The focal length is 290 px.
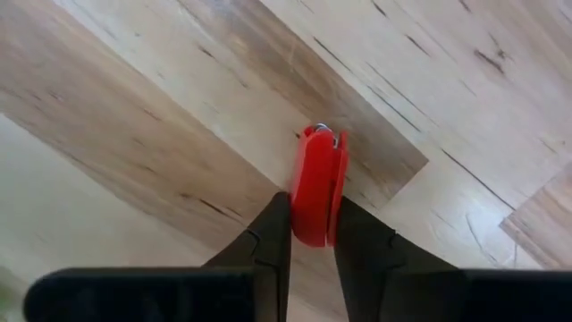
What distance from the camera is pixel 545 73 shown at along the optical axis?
92 mm

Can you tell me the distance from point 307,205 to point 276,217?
0.01m

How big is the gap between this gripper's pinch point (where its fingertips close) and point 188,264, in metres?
0.05

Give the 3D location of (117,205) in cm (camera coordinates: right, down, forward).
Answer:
(-6.4, 1.6, 10.8)

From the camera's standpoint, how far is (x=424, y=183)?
0.336 feet

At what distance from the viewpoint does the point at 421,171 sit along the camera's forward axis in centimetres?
10.1

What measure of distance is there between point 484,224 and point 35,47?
0.550 ft

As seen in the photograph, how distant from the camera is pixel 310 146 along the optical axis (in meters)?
0.09

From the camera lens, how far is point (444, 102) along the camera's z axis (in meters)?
0.10

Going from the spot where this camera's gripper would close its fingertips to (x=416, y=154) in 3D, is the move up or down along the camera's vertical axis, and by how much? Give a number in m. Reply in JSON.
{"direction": "up", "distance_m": 0.022}

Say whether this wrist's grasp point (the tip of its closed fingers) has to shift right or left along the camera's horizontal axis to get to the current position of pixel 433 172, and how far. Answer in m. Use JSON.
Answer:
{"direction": "right", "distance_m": 0.041}

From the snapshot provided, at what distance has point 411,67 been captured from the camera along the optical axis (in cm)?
9.3

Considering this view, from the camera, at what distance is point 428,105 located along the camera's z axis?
0.10 metres

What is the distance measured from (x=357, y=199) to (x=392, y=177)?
0.047ft

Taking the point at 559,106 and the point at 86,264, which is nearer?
the point at 559,106

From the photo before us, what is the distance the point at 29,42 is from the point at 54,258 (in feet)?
0.26

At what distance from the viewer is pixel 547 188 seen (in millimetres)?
101

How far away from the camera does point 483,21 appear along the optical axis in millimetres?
89

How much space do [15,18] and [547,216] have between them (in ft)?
0.64

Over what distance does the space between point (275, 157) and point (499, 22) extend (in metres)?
0.08

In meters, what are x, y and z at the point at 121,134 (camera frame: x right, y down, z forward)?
(-0.059, -0.010, 0.101)

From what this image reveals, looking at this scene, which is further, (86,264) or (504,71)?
(86,264)

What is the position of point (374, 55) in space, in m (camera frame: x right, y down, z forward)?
(0.028, -0.035, 0.092)

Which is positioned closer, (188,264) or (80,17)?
(80,17)

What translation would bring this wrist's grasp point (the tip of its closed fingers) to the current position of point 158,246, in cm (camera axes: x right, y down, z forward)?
(-6.0, 1.3, 0.2)
